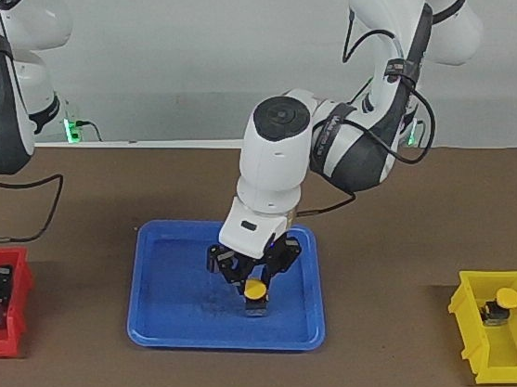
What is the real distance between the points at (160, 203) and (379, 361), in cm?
51.7
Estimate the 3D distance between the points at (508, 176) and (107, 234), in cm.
85.1
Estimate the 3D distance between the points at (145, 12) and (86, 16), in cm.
17.1
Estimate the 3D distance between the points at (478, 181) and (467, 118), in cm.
96.0
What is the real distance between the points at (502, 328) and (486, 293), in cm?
6.6
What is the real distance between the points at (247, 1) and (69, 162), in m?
0.791
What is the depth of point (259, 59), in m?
1.798
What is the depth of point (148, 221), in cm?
111.2
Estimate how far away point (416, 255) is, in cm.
108.1
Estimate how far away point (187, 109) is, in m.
1.951
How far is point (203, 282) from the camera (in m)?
1.042
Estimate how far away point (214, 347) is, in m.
0.959
